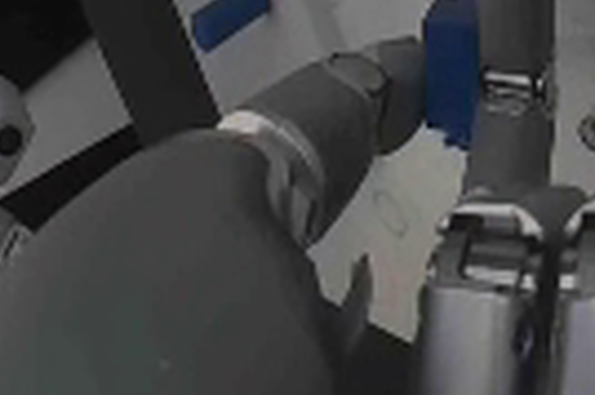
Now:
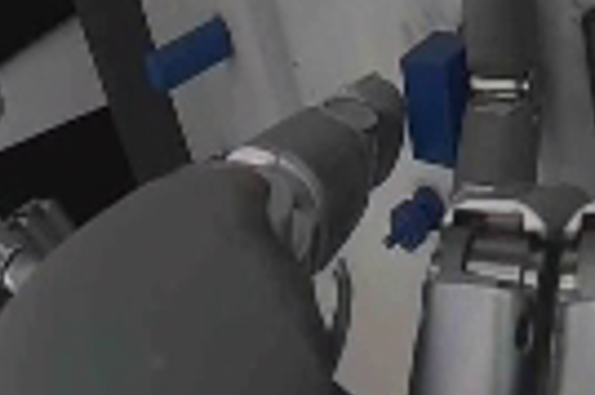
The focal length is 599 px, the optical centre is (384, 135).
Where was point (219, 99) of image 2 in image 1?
[257, 58]
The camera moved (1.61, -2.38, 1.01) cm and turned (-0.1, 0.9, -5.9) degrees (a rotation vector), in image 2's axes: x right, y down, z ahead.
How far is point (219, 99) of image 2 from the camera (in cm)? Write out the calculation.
Same point in image 1: (257, 58)
Lens distortion: too large to triangulate
Estimated depth: about 29.0 cm
